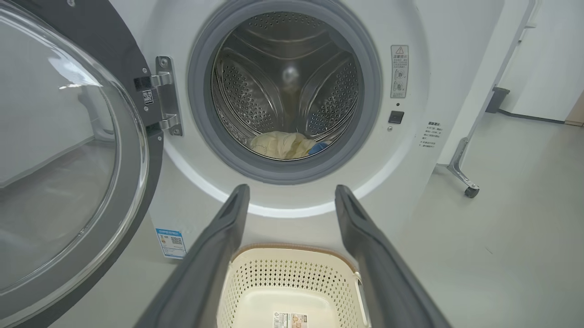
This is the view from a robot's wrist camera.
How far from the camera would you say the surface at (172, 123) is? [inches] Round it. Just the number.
15
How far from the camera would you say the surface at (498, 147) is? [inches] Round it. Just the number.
66
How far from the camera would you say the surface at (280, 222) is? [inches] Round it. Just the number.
20
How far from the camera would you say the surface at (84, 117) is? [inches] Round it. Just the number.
9
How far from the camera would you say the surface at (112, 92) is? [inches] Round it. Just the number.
10
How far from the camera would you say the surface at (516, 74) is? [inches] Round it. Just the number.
104
